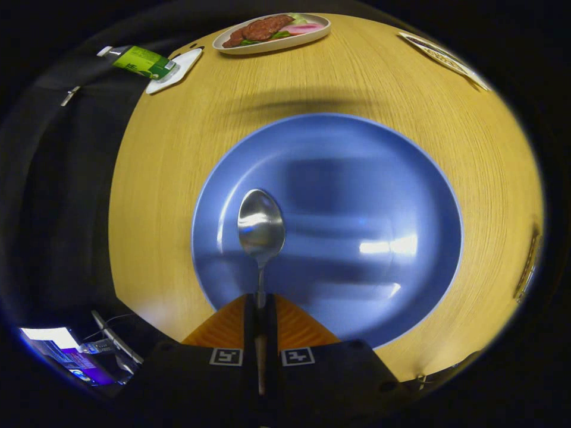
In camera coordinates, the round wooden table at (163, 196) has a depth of 8.6 inches.
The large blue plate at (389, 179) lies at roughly 5.0 inches from the camera.
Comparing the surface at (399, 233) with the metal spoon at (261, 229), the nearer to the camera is the surface at (399, 233).
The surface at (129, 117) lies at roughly 19.1 inches from the camera.
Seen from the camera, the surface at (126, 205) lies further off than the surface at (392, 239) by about 5.0 inches.
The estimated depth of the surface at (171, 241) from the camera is 8.3 inches.
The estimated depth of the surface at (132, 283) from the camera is 9.9 inches.
